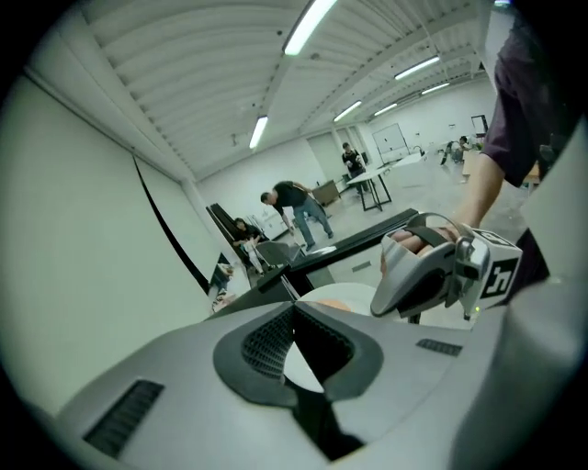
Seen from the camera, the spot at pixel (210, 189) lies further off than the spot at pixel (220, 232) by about 0.57 m.
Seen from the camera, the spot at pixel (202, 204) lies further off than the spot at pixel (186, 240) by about 1.36 m.
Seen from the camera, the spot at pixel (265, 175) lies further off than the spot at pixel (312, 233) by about 0.69 m.
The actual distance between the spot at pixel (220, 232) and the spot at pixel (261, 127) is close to 2.53 m.
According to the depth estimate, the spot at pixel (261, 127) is 2.36 m from the camera.
